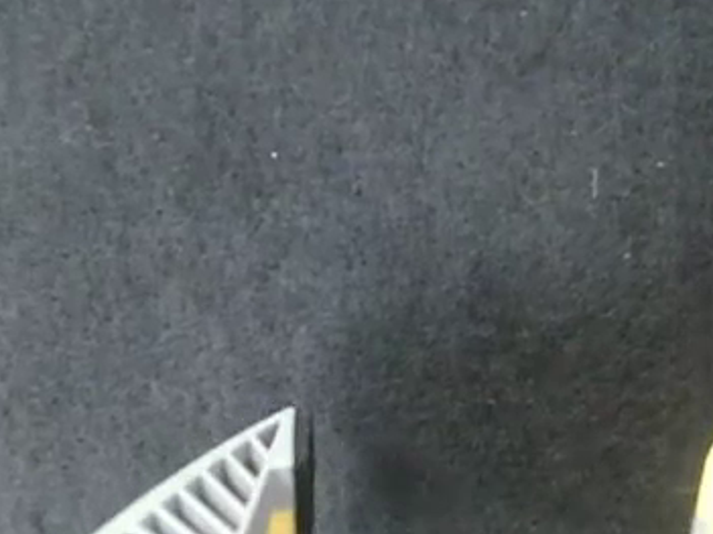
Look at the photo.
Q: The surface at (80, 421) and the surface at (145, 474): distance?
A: 1.3cm
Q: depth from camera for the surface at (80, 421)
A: 13.9cm
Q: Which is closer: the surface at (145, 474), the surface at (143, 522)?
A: the surface at (143, 522)
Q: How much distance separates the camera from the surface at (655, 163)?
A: 13.0cm
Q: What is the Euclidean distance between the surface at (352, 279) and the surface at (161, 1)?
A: 4.9cm
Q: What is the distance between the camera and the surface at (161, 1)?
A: 13.7cm
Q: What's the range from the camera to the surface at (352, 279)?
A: 13.5cm
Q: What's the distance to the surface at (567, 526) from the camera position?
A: 13.2cm
